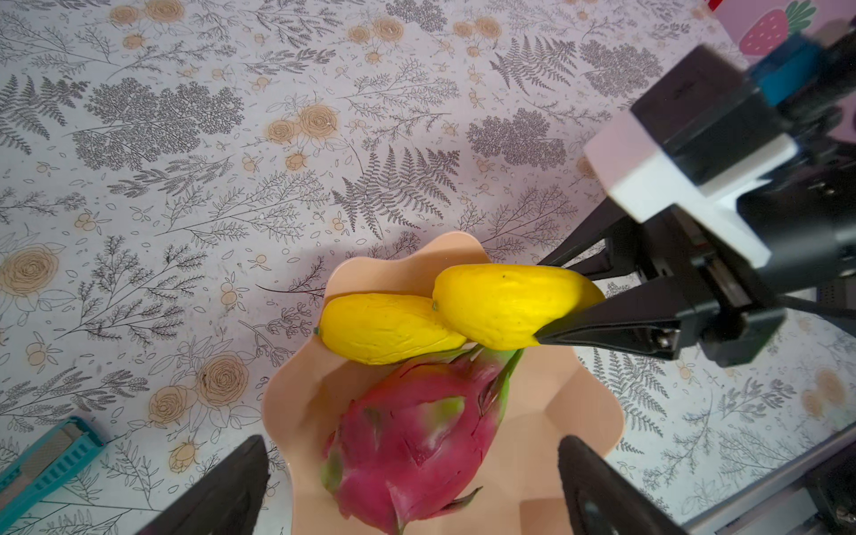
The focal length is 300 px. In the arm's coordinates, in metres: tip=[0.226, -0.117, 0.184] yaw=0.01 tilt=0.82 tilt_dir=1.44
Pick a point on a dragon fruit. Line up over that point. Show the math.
Dragon fruit: pixel (405, 450)
Where the gripper would land: (392, 425)
Offset right in the image ≈ 0.008 m
Offset up in the image ≈ -0.012 m
Image right, in the arm's axes = (cos(yaw), sin(yaw)) = (cos(0.01), sin(0.01)) = (1.000, 0.010)
Image up, in the arm's axes = (-sin(yaw), cos(yaw)) = (-0.010, 1.000)
Move = offset right × image right + offset up × image up = 0.008 × (1.000, 0.010) + (-0.012) × (-0.010, 1.000) = (0.008, -0.012) m
Target = tip + move = (0.226, -0.117) + (0.008, -0.012) = (0.234, -0.129) m
Length of the move = √(0.008² + (-0.012)²) = 0.014 m
Lined up already (within 0.02 m)? 0.014 < 0.02, so yes
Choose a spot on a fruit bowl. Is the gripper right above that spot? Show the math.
Fruit bowl: pixel (560, 402)
Where the gripper would land: (392, 425)
Offset right in the image ≈ 0.143 m
Offset up in the image ≈ 0.010 m
Image right, in the arm's axes = (cos(yaw), sin(yaw)) = (cos(0.01), sin(0.01)) = (1.000, 0.010)
Image up, in the arm's axes = (-sin(yaw), cos(yaw)) = (-0.010, 1.000)
Move = offset right × image right + offset up × image up = 0.143 × (1.000, 0.010) + 0.010 × (-0.010, 1.000) = (0.143, 0.011) m
Target = tip + move = (0.226, -0.117) + (0.143, 0.011) = (0.369, -0.106) m
Length of the move = √(0.143² + 0.011²) = 0.143 m
Lined up (within 0.02 m)? 0.143 ≥ 0.02, so no
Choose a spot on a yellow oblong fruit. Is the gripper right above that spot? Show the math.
Yellow oblong fruit: pixel (495, 302)
Where the gripper would land: (392, 425)
Offset right in the image ≈ 0.061 m
Offset up in the image ≈ 0.066 m
Image right, in the arm's axes = (cos(yaw), sin(yaw)) = (cos(0.01), sin(0.01)) = (1.000, 0.010)
Image up, in the arm's axes = (-sin(yaw), cos(yaw)) = (-0.010, 1.000)
Move = offset right × image right + offset up × image up = 0.061 × (1.000, 0.010) + 0.066 × (-0.010, 1.000) = (0.060, 0.067) m
Target = tip + move = (0.226, -0.117) + (0.060, 0.067) = (0.286, -0.050) m
Length of the move = √(0.060² + 0.067²) = 0.090 m
Lined up (within 0.02 m)? 0.090 ≥ 0.02, so no
